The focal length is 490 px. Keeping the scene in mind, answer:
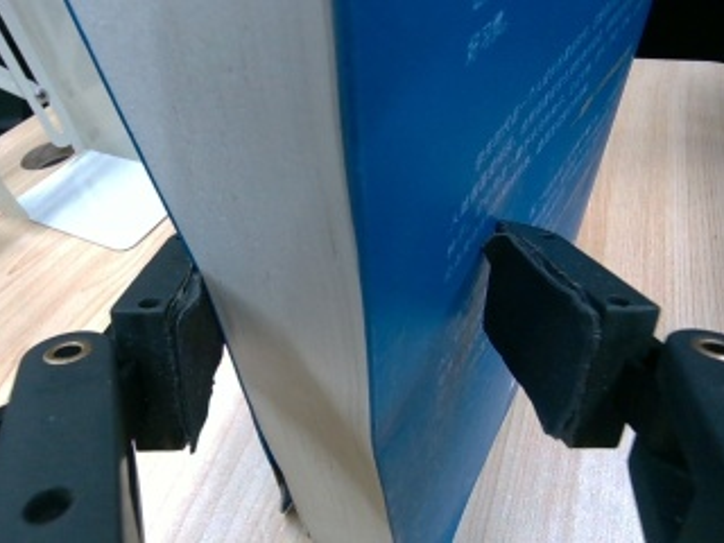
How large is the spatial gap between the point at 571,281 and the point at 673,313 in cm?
19.8

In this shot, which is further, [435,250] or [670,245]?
[670,245]

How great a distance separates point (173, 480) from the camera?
19.8cm

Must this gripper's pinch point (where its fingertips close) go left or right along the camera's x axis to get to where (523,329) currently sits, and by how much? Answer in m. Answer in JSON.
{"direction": "right", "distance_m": 0.028}

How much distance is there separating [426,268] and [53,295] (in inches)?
11.18

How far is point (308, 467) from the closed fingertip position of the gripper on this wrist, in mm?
41

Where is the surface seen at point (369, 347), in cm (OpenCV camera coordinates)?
(0.1, 1.0, 6.8)

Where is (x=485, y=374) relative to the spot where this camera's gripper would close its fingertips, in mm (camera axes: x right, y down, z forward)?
(35, 23, 34)

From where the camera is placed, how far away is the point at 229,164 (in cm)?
6.3

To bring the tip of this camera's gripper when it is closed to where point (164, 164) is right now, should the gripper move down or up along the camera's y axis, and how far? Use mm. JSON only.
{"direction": "up", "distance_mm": 24}

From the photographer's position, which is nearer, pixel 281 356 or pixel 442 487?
pixel 281 356

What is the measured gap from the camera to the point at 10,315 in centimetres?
27.2

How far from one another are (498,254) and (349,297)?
0.044 metres

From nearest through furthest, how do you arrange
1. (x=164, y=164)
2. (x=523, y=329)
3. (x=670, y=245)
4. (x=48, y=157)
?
(x=164, y=164)
(x=523, y=329)
(x=670, y=245)
(x=48, y=157)

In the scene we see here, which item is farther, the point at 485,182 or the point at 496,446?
the point at 496,446

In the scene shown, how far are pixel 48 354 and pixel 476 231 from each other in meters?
0.073

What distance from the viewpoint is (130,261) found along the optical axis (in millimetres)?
299

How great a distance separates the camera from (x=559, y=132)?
13.5cm

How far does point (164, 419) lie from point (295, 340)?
0.025 m

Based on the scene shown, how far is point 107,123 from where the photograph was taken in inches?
14.49

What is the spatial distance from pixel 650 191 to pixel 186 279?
0.310 meters

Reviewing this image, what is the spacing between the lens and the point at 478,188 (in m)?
0.086

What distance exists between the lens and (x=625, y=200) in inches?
12.00

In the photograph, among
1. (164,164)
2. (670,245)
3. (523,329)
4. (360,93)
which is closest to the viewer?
(360,93)

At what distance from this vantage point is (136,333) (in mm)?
72

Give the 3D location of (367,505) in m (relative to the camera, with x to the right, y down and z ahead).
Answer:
(0.001, 0.048, 0.102)

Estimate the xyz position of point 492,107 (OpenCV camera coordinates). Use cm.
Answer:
(2.1, -2.6, 8.0)
